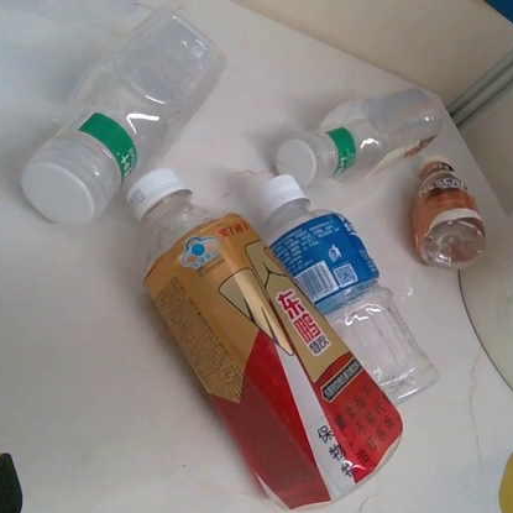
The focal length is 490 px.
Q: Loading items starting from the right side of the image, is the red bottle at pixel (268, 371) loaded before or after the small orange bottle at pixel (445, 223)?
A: after
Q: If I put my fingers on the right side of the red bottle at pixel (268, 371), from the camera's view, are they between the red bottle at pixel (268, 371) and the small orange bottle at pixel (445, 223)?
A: yes
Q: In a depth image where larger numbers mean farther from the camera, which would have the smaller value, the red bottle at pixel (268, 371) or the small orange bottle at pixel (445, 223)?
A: the red bottle
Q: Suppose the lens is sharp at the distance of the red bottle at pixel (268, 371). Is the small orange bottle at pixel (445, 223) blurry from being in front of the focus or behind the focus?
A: behind the focus
